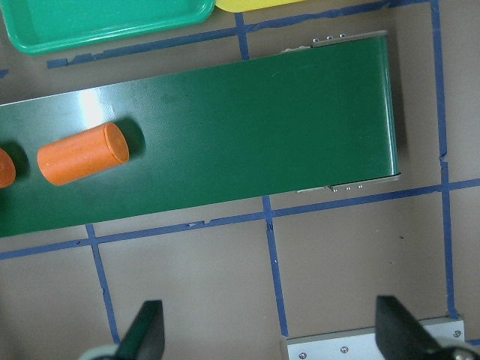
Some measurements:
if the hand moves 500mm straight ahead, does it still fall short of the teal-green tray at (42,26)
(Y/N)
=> N
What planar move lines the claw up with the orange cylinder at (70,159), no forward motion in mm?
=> left 190, up 56
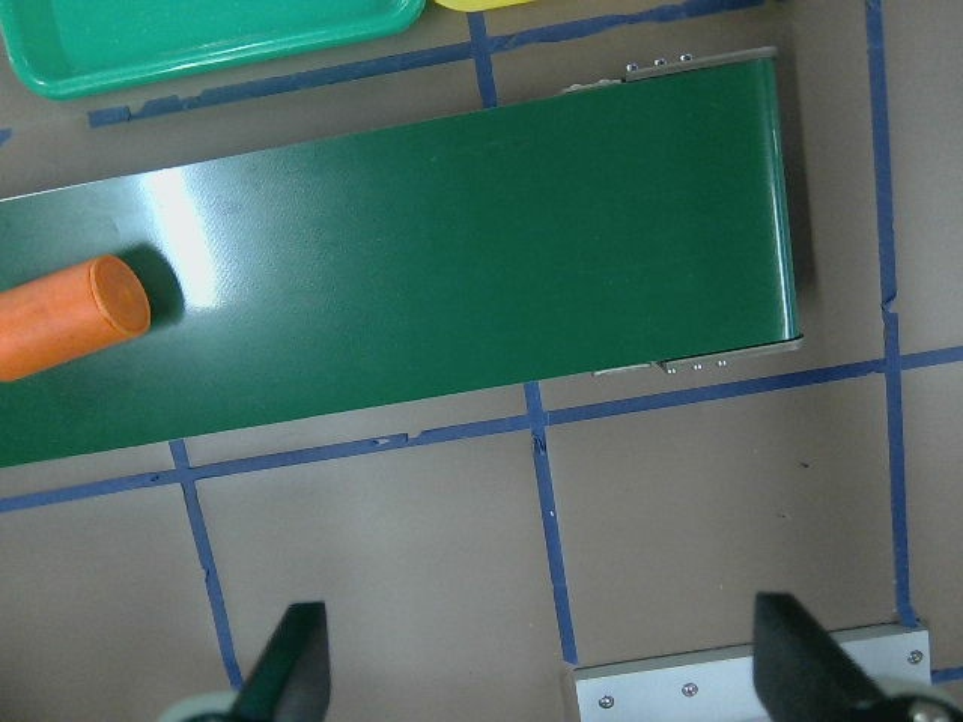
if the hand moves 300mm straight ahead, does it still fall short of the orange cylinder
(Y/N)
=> N
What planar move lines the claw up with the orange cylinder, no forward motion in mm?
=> left 218, up 63
